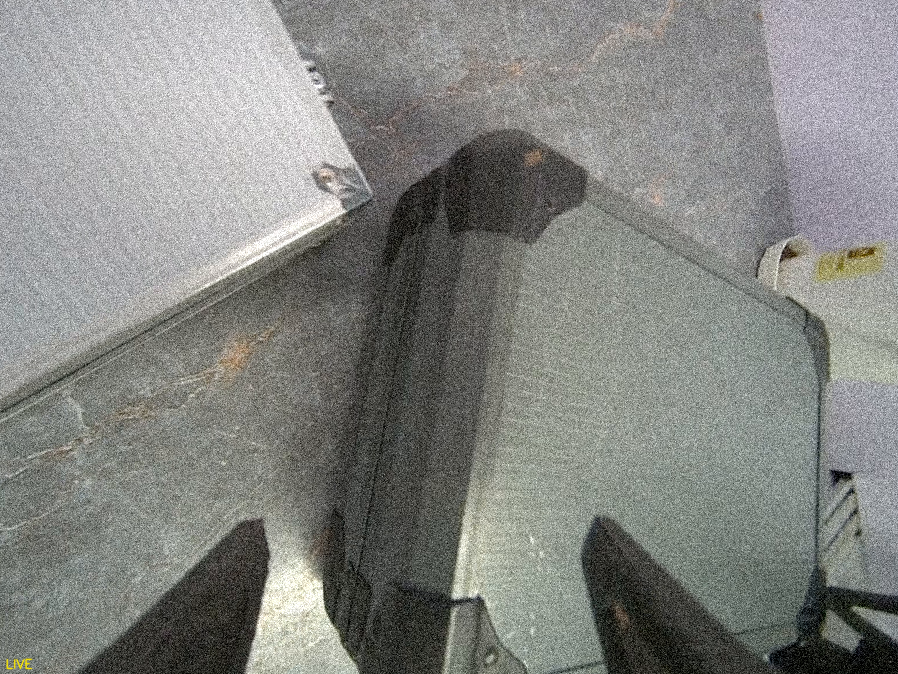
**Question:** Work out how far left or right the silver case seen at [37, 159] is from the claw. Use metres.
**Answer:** left by 0.110

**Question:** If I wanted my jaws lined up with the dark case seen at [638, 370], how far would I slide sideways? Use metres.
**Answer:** right by 0.101

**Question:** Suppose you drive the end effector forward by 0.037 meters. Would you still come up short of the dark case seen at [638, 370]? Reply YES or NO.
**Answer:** YES

